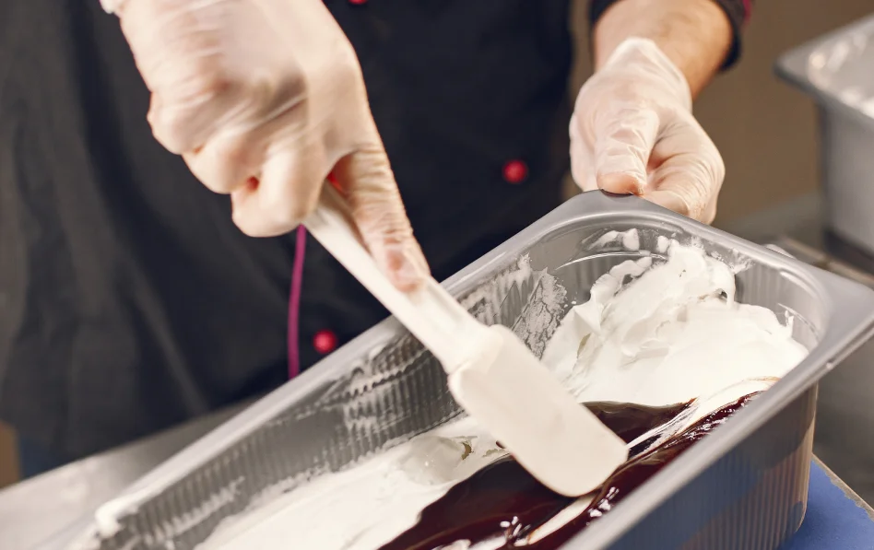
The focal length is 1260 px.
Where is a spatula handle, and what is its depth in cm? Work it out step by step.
Location: (404, 306)
Edges: (315, 210), (470, 356)
Span in the image = √((470 - 315)² + (356 - 210)²) = 213 px
Actual span ≈ 11.0 cm
Depth = focal length · actual span / span in the image = 1260 · 11.0 / 213 = 65.1 cm
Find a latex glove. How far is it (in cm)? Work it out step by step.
Location: (643, 134)
Edges: (601, 67), (704, 222)
Span in the image = √((704 - 601)² + (222 - 67)²) = 186 px
Actual span ≈ 11.5 cm
Depth = focal length · actual span / span in the image = 1260 · 11.5 / 186 = 77.9 cm
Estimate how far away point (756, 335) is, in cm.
69.4
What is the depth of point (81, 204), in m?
0.84
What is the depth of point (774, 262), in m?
0.68
